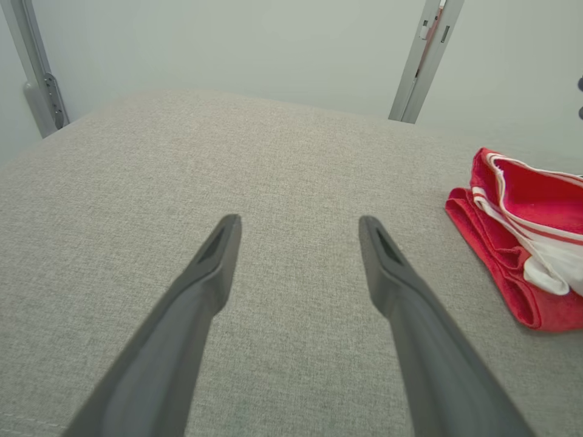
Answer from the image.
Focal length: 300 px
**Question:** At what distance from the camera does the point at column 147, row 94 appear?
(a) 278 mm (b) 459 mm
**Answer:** b

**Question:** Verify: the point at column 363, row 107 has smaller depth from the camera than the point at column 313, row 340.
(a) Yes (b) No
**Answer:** b

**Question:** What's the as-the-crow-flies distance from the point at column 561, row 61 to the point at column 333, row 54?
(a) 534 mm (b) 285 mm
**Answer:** a

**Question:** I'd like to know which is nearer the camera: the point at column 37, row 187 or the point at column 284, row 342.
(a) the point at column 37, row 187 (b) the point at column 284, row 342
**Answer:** b

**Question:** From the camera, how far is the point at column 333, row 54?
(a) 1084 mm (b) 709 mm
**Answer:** b

